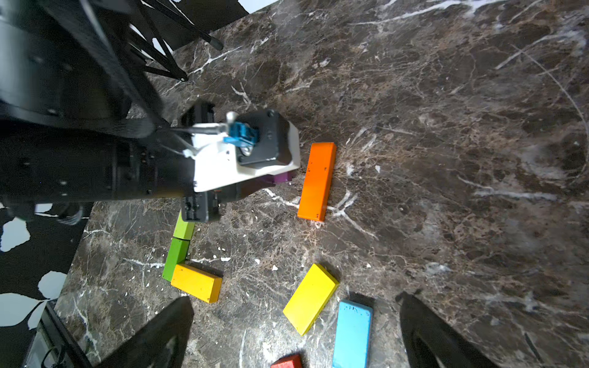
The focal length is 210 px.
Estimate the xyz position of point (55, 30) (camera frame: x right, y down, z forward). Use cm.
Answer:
(-10.4, -6.5, 9.1)

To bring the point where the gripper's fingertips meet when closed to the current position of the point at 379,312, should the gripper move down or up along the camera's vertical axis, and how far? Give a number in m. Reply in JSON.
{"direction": "down", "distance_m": 0.056}

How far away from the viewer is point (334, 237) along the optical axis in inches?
9.05

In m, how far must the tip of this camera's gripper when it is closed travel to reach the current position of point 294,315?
0.140

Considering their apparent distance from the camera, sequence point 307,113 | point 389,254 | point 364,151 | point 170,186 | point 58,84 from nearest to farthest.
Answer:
1. point 58,84
2. point 170,186
3. point 389,254
4. point 364,151
5. point 307,113

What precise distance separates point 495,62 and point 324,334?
0.300m

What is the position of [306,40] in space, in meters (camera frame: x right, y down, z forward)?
(0.024, -0.224, 0.334)

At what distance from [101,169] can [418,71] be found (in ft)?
1.007

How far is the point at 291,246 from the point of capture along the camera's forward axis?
0.252 meters

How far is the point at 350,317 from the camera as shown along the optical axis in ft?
0.622

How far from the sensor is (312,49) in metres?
0.322

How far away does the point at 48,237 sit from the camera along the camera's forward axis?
554 millimetres

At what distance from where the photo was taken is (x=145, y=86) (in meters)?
0.122

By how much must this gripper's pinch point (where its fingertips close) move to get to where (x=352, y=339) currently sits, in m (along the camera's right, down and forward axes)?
(0.054, 0.075, 0.089)

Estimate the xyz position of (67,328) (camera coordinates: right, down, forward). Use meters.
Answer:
(-0.516, 0.299, 0.473)

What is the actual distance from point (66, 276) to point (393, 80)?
2.985 feet

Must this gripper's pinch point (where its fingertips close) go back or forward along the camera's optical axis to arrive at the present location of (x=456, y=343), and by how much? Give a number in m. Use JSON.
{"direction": "back", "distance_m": 0.031}

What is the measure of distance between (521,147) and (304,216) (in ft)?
0.658

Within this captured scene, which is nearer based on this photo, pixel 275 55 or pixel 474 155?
pixel 474 155

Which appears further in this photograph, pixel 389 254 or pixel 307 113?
pixel 307 113

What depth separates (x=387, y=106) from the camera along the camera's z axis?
0.239 m

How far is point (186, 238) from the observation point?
0.338 meters

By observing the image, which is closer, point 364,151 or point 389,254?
point 389,254

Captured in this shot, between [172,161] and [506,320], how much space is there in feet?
0.908

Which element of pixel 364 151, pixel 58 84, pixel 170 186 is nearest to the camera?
pixel 58 84

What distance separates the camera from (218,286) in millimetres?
285

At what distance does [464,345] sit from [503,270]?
146mm
